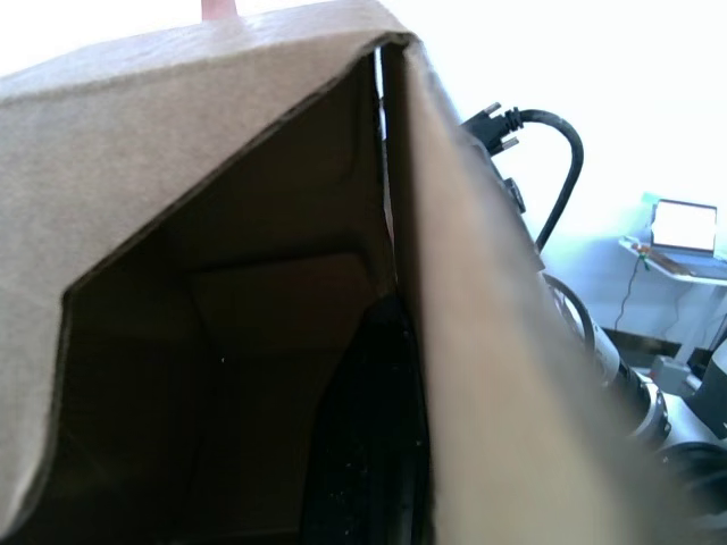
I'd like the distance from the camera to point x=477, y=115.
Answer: About 0.186m
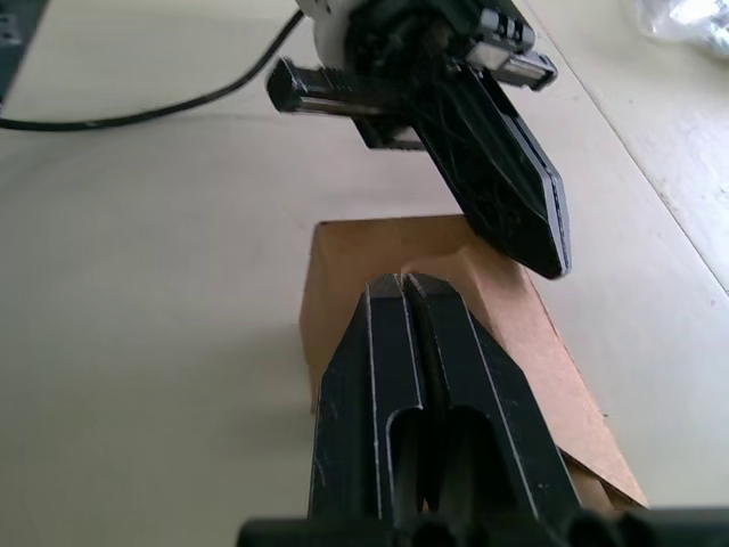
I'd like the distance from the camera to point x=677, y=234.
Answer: About 0.243m
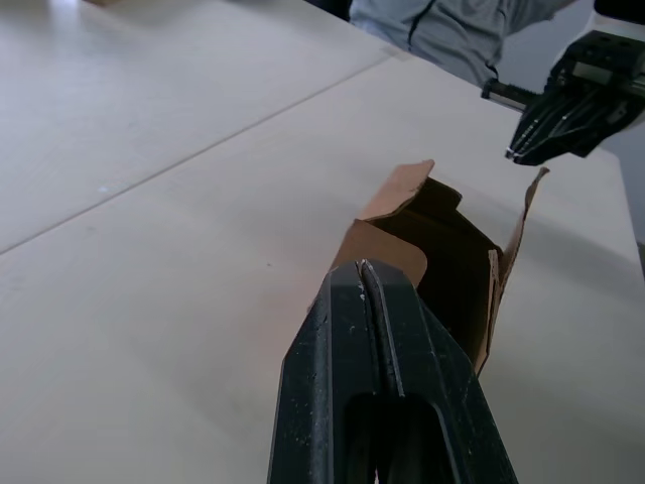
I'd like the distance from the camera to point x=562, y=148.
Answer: About 0.209m
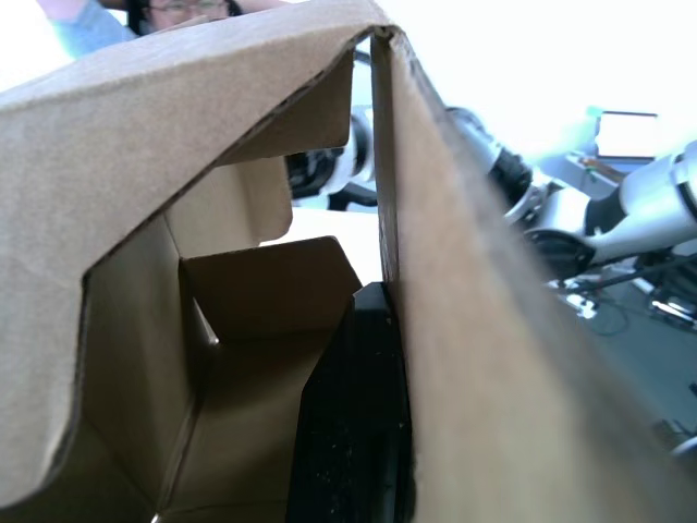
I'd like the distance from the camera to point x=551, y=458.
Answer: About 0.037m
